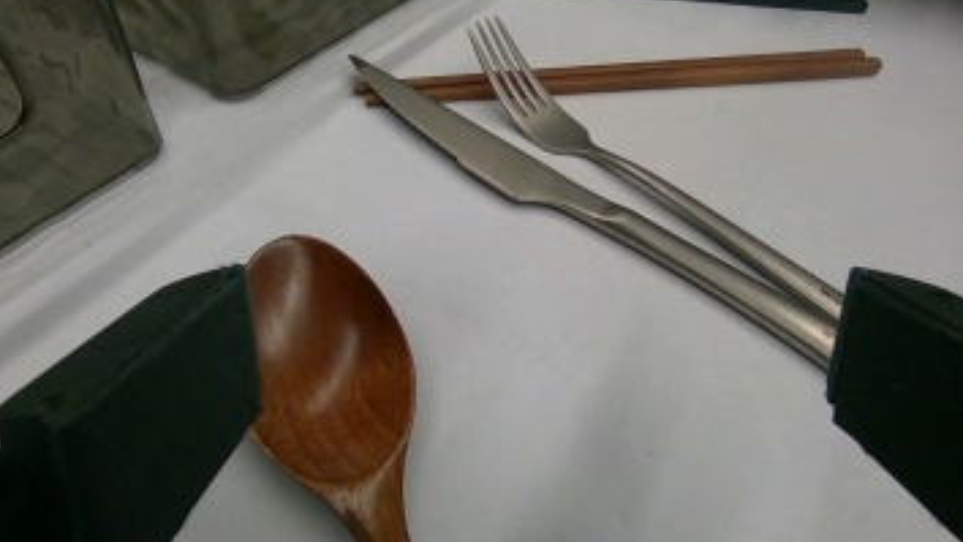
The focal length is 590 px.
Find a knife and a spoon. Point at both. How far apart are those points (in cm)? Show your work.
Knife: pixel (496, 162), depth ≈ 20.9 cm
Spoon: pixel (330, 428), depth ≈ 13.7 cm
Offset in the image plane ≈ 8.2 cm
Depth offset = 20.9 − 13.7 = 7.2 cm
Total distance = √(offset in the image plane² + depth offset²) = √(8.2² + 7.2²) = 10.9 cm
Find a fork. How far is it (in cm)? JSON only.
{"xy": [548, 126], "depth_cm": 22.9}
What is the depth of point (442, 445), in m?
0.14
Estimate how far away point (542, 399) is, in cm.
15.6
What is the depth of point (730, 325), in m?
0.18
